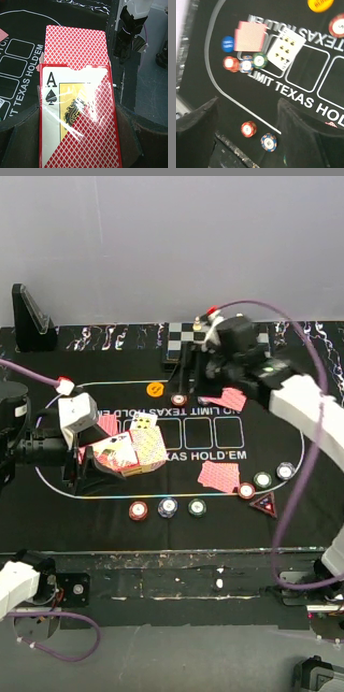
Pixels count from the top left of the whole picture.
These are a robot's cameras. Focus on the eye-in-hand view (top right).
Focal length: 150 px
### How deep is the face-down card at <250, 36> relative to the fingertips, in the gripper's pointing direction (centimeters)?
28.4 cm

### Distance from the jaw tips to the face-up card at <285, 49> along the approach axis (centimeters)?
20.9 cm

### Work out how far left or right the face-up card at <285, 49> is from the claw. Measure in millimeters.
Right 88 mm

